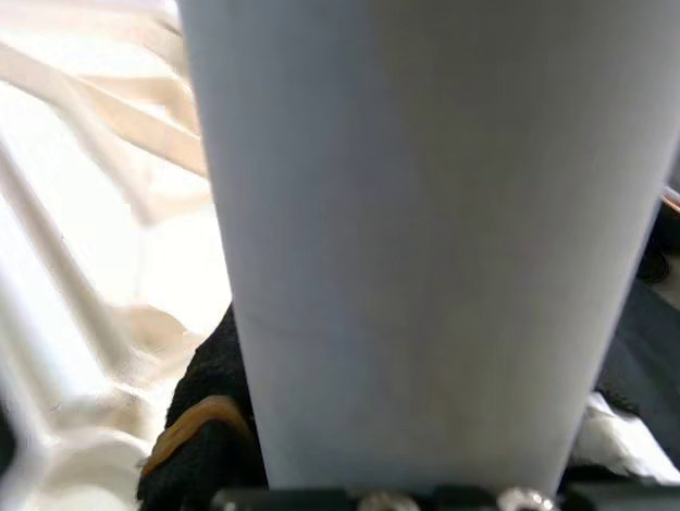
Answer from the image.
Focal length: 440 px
From the camera, pixel x=170, y=494 is more distant than pixel x=311, y=63 by 0.8 inches.
The depth of pixel x=35, y=478 exceeds that of pixel x=432, y=470 by 4.2 inches.
The estimated depth of pixel x=617, y=21 from the camera is 1.5 inches.
Measured from the camera, pixel x=405, y=489 is 2.5 inches away.
As far as I can tell, pixel x=600, y=150 is 1.8 inches from the camera.
